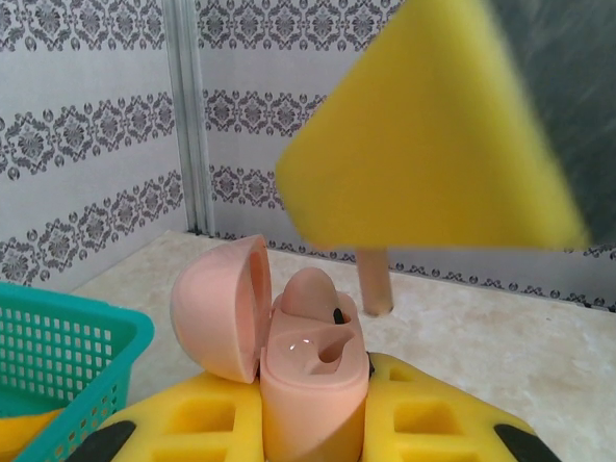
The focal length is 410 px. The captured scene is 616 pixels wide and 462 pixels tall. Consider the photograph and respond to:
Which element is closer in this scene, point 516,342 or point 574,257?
point 516,342

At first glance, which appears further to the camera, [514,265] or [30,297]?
[514,265]

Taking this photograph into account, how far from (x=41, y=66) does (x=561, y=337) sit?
0.69 meters

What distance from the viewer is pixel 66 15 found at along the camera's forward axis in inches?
19.37

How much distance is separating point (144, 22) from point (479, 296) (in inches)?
24.71

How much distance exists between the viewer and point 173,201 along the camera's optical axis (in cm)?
73.9

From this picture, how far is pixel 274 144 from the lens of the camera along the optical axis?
2.278 ft

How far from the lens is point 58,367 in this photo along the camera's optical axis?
0.37 m

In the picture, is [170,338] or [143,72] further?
[143,72]

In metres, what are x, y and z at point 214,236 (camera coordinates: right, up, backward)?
(-0.181, -0.011, -0.801)

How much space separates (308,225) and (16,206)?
1.737 ft

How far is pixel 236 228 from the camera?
0.79 metres

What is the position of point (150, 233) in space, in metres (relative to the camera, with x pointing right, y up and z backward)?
(-0.267, -0.004, -0.694)

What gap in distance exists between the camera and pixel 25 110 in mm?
463

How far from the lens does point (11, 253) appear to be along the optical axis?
0.47m

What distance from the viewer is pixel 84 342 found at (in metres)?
0.35

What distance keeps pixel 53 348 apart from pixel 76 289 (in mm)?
226
